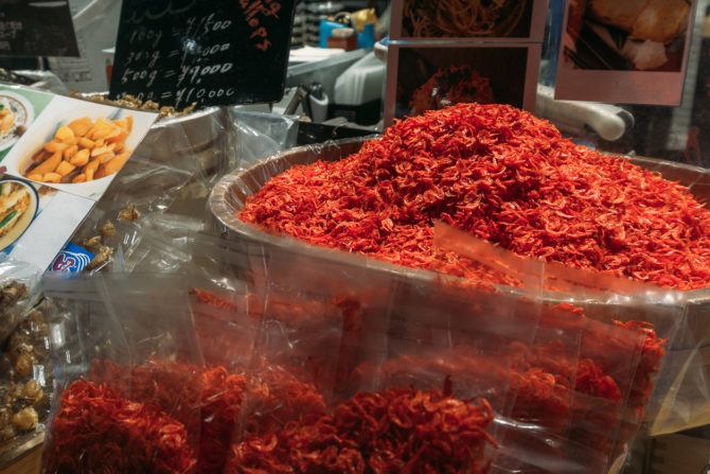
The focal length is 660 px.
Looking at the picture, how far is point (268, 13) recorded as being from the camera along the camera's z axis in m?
1.36

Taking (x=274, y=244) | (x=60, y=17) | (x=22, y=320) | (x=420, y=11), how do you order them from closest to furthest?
1. (x=274, y=244)
2. (x=22, y=320)
3. (x=420, y=11)
4. (x=60, y=17)

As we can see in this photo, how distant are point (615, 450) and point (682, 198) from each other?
53 centimetres

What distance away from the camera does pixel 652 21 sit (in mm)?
1162

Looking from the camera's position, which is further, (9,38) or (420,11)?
(9,38)

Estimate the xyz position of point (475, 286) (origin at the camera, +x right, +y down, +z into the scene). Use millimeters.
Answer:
(123, 52, 699)

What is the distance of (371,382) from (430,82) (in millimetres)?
811

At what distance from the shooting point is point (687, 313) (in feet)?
2.42

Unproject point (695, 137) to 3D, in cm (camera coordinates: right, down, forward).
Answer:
(63, -19, 130)

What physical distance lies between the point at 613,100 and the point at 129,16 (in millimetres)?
1141

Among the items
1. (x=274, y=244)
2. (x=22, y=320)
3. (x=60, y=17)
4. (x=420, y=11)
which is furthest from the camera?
(x=60, y=17)

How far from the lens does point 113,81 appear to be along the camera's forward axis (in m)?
1.62

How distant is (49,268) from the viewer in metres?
1.08

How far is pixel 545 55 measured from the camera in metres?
1.72

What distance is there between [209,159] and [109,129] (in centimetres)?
26

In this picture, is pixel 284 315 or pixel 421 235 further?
pixel 421 235

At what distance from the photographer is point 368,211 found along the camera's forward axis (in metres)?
1.03

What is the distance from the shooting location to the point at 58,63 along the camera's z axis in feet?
7.98

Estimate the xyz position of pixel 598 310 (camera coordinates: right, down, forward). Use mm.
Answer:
(254, 77, 718)

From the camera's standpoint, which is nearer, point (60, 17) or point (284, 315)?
point (284, 315)

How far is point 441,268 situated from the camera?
79 centimetres

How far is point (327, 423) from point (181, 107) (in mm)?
1010

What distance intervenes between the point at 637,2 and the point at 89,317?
3.33 feet
